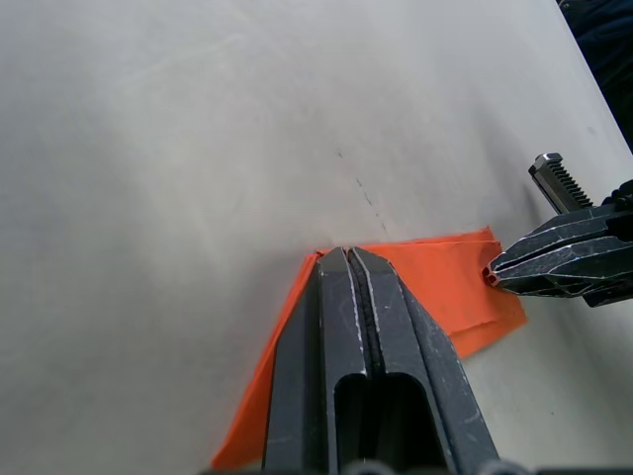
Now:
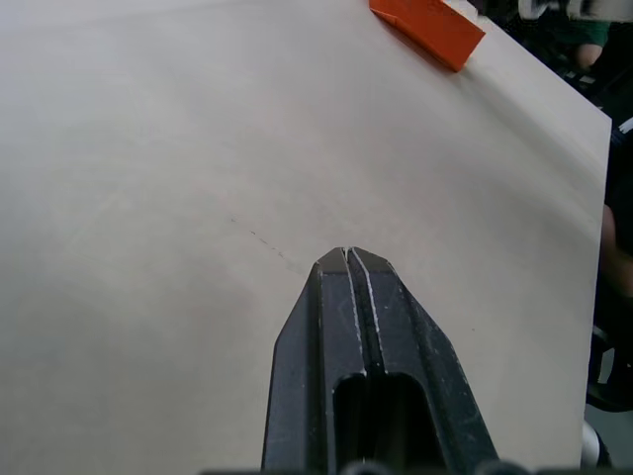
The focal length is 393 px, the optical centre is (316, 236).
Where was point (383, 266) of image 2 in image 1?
on the gripper
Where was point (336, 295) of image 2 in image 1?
on the gripper
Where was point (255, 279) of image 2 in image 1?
[357, 237]
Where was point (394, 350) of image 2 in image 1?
on the gripper
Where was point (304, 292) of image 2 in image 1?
on the gripper
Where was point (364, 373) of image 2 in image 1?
on the gripper
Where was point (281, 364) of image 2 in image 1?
on the gripper
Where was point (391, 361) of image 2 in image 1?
on the gripper
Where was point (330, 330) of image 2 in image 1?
on the gripper
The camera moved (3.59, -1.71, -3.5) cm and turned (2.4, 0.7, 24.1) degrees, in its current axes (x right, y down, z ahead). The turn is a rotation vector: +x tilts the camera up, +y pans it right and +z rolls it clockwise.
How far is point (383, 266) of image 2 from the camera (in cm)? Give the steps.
In image 1: it moves with the camera, so can't triangulate
Depth ≈ 7.8 cm
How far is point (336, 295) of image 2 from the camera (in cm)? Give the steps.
In image 1: it moves with the camera, so can't triangulate
Depth ≈ 7.0 cm
